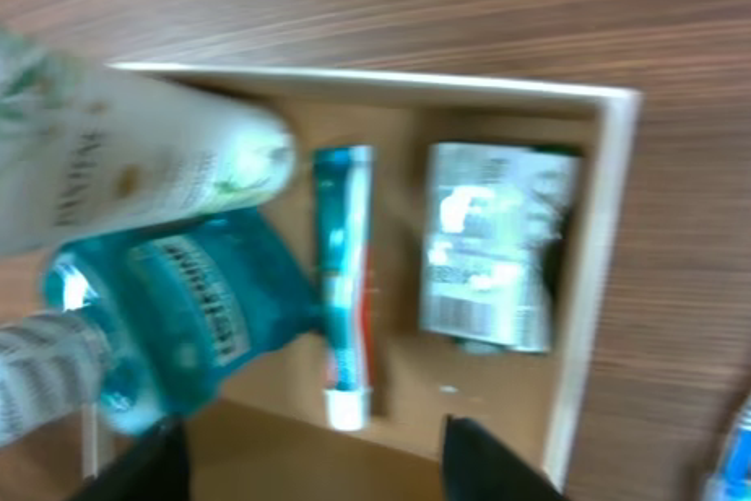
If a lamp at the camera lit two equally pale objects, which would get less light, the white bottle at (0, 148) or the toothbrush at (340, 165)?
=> the toothbrush
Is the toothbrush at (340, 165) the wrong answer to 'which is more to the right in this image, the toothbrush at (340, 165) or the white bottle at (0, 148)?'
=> no
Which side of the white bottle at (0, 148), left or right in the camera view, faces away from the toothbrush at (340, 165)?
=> left
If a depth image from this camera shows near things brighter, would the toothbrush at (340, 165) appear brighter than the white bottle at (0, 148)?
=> no
